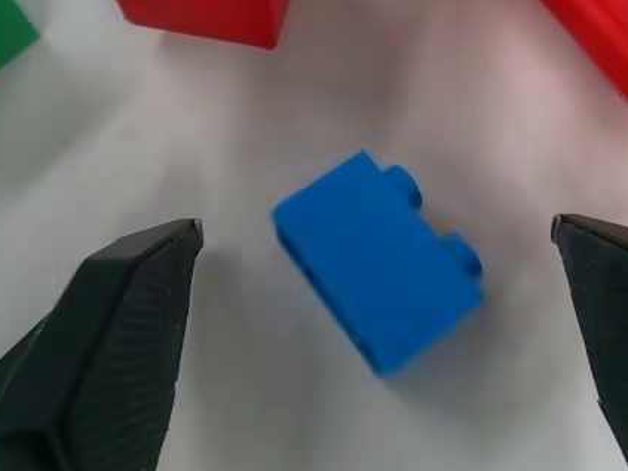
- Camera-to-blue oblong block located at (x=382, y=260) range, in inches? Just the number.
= 3.7
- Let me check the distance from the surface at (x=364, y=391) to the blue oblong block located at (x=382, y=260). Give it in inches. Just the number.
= 1.0
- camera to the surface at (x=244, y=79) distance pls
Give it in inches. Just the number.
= 4.8
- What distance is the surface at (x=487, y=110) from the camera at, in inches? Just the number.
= 4.7
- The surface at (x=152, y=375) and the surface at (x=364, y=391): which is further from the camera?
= surface at (x=364, y=391)
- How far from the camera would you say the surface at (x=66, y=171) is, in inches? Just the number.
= 4.6
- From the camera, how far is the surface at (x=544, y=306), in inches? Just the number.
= 4.2
